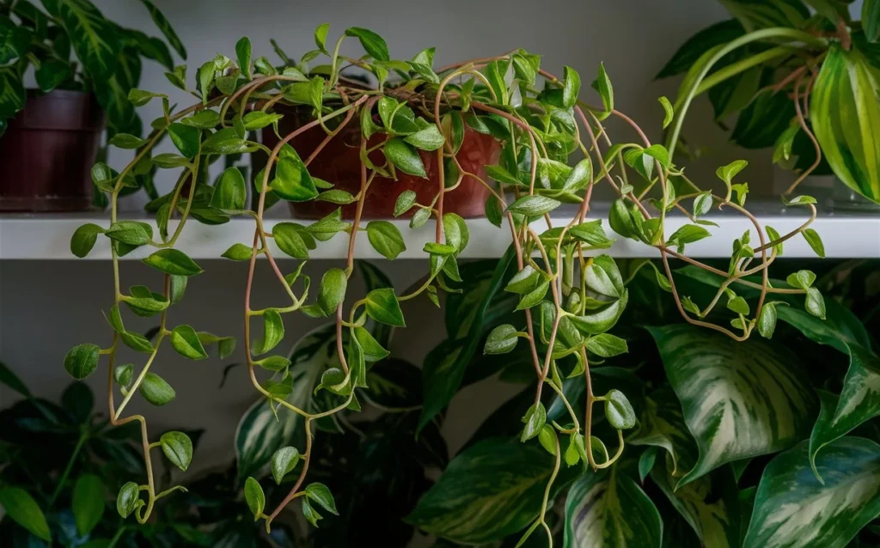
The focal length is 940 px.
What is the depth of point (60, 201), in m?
0.683
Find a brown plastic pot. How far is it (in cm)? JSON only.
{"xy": [383, 187], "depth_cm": 57.4}
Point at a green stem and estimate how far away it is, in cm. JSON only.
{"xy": [724, 51], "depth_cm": 67.1}
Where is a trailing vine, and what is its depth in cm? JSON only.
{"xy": [403, 146], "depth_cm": 50.9}
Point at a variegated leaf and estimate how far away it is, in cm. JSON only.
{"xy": [735, 395], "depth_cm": 58.2}
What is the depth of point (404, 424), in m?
0.811
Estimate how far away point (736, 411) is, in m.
0.575
